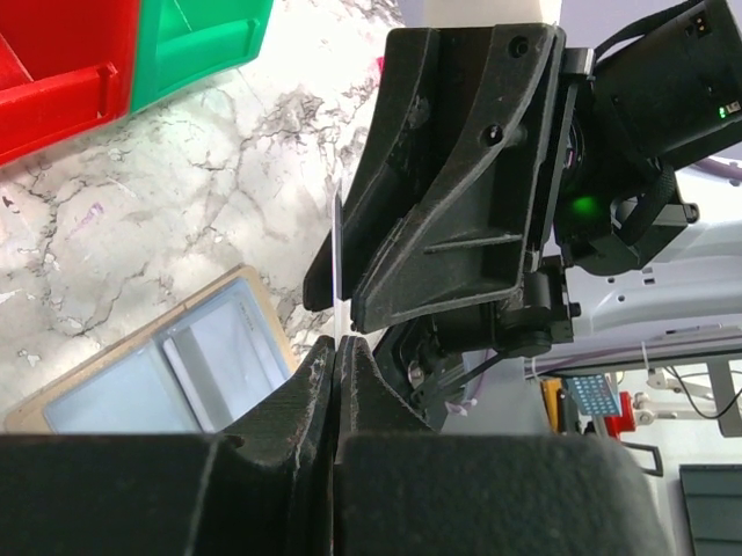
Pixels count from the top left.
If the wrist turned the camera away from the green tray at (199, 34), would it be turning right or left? right
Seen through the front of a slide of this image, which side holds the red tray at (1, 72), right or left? left
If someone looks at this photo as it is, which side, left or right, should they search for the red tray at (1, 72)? left
